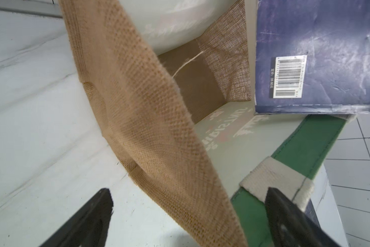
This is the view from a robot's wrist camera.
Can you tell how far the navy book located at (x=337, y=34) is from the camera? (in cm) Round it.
13

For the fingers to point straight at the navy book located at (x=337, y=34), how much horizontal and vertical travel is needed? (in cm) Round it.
11 to the right and 7 up

